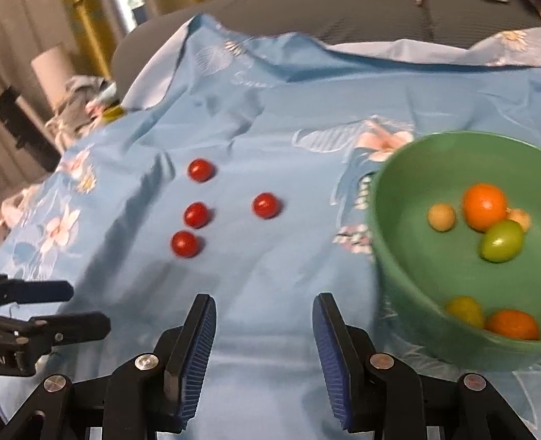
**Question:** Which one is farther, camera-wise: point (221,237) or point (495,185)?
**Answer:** point (221,237)

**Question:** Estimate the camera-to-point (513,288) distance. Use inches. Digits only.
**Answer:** 7.8

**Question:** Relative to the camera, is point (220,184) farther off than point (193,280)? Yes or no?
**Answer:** yes

